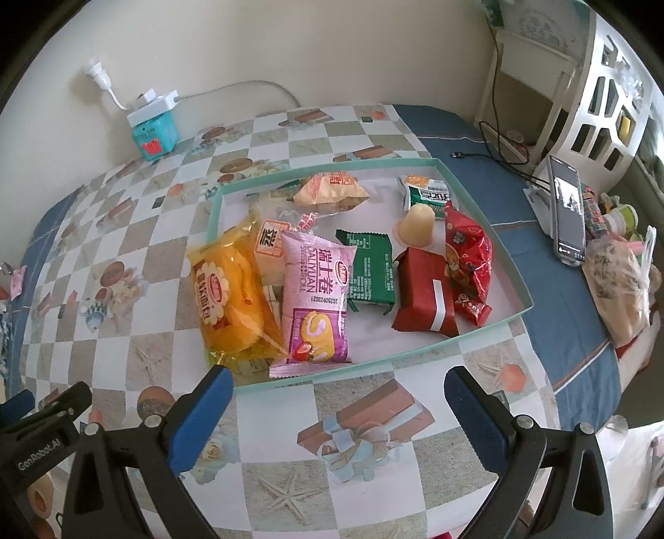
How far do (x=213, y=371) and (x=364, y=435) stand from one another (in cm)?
12.7

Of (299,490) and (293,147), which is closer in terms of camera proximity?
(299,490)

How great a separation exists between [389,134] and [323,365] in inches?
15.29

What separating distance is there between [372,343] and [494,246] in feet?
0.562

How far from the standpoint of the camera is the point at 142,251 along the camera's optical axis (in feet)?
0.846

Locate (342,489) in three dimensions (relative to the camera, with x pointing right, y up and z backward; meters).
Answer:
(0.004, -0.143, -0.145)

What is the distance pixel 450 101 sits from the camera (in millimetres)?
446

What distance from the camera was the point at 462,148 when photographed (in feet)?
1.201

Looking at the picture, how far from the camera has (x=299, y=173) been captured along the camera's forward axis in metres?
0.278

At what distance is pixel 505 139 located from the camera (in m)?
0.440

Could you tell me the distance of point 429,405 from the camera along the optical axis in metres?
0.179

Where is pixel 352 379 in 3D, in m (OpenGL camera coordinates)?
(0.013, -0.070, -0.194)

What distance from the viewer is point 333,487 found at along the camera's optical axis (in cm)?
14.6

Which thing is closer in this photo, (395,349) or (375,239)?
(395,349)

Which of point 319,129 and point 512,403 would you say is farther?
point 319,129

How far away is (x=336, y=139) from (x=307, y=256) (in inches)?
11.33

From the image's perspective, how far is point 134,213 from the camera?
0.295 metres

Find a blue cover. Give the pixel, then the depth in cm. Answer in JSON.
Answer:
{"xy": [552, 265], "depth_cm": 25.0}

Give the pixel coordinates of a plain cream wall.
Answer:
(257, 45)
